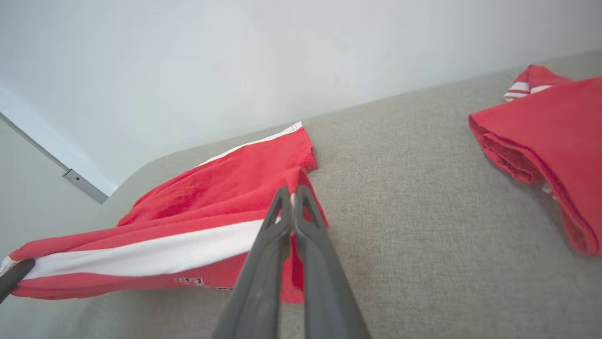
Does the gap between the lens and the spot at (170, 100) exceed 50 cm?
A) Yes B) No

A

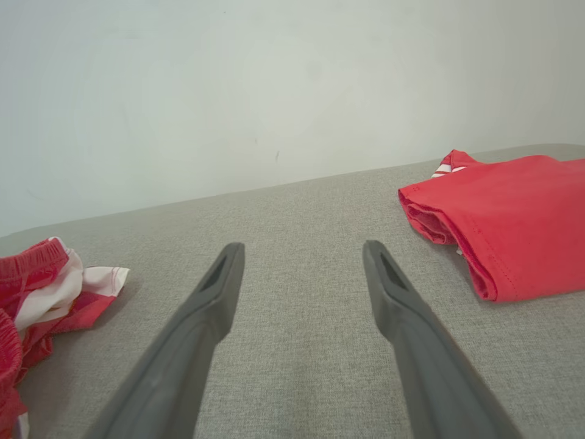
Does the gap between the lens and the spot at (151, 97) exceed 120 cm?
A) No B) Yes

A

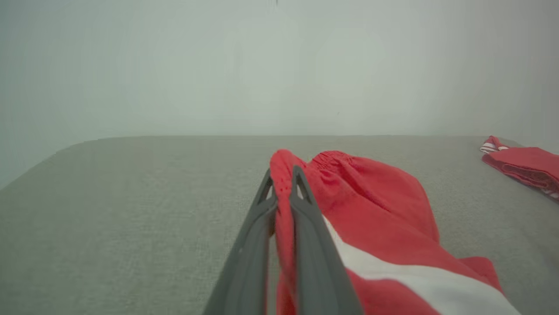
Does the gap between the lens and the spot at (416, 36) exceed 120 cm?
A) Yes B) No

B

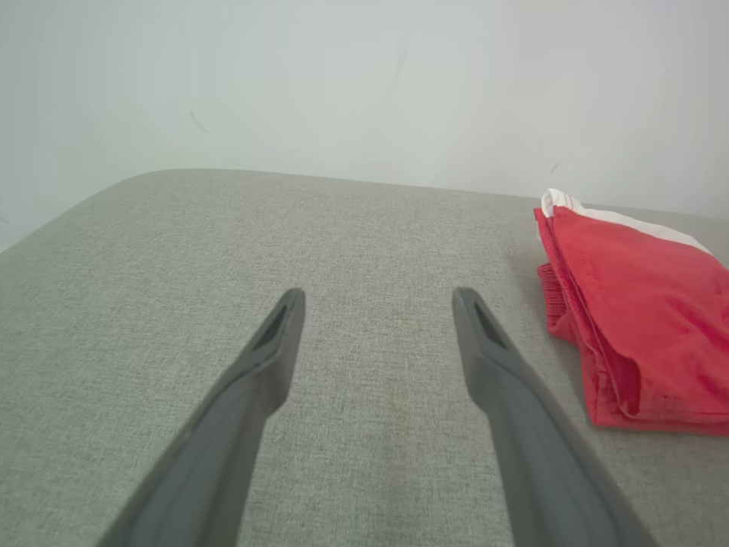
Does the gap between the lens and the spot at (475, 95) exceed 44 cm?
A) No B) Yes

B

